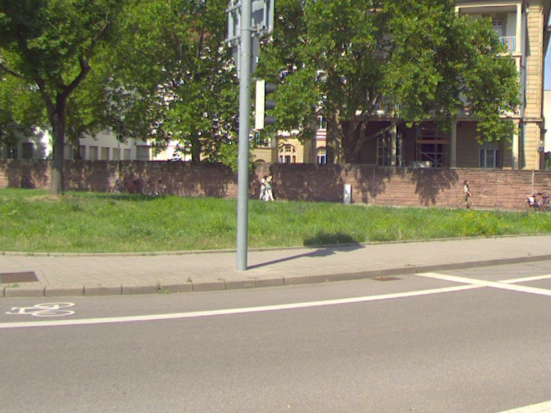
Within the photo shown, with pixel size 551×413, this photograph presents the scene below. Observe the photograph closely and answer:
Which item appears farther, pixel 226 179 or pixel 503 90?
pixel 226 179

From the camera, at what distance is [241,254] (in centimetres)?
1134

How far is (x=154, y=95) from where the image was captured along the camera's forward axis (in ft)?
151

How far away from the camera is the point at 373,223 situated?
1835 cm

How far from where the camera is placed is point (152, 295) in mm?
9510

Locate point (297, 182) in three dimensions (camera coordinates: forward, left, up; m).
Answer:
(41.73, -1.42, 1.46)

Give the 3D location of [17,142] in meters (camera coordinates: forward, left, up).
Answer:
(73.23, 27.13, 6.55)

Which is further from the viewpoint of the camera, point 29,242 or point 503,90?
point 503,90

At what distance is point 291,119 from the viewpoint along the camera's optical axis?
36830 millimetres

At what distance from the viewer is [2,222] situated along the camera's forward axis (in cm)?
1639

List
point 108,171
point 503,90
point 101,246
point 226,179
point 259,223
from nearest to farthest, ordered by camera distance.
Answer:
point 101,246
point 259,223
point 503,90
point 226,179
point 108,171

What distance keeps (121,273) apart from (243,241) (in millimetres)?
3854

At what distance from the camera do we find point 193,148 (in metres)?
42.8

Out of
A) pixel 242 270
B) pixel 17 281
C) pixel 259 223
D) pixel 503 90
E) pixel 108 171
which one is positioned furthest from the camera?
pixel 108 171

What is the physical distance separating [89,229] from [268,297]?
7204 mm

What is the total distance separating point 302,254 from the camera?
43.6ft

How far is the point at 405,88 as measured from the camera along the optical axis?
3433cm

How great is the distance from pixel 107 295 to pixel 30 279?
1444 mm

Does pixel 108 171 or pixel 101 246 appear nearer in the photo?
pixel 101 246

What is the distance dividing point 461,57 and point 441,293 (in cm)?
3378

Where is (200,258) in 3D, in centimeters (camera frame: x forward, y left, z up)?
(1231, 134, -91)

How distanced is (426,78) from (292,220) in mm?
18631

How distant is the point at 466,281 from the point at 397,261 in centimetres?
188
